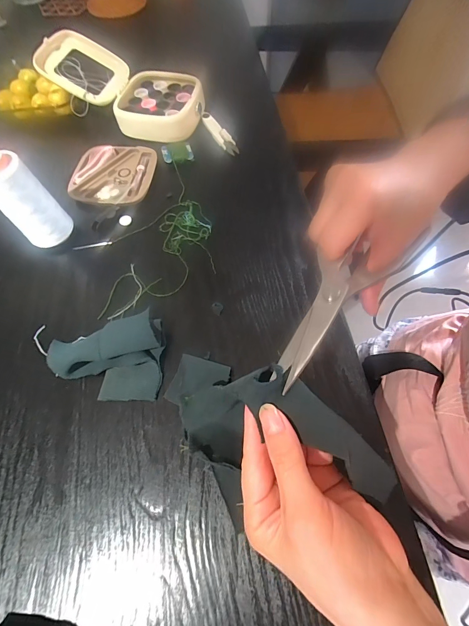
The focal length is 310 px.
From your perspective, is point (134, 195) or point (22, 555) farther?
point (134, 195)

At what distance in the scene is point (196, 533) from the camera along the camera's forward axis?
26.6cm

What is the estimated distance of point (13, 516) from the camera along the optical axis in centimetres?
27.8

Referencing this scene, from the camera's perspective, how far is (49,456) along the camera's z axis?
29.5 centimetres

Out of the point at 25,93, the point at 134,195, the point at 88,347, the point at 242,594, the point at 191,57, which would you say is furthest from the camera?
the point at 191,57

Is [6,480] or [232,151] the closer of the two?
[6,480]

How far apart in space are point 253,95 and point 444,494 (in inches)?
44.11

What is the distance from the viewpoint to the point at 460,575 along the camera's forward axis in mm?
356

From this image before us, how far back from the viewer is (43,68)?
43.5cm

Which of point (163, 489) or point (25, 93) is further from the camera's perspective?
point (25, 93)

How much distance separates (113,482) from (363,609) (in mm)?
213

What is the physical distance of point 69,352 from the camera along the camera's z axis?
0.322m

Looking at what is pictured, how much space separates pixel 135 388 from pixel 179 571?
5.94 inches

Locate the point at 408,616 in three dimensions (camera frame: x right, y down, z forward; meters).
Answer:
(0.088, 0.152, 0.160)

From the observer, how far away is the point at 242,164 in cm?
44.4

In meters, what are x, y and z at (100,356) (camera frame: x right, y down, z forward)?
(-0.128, 0.040, 0.308)

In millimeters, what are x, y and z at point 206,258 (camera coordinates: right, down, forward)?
(-33, -68, 373)

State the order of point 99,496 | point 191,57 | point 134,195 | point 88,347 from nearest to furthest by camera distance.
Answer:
point 99,496 < point 88,347 < point 134,195 < point 191,57

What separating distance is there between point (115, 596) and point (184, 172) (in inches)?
17.96

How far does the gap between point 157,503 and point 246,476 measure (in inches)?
4.78

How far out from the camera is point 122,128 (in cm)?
47.1

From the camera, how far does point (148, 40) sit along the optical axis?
72.5 centimetres

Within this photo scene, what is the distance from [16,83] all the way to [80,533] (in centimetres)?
64.0
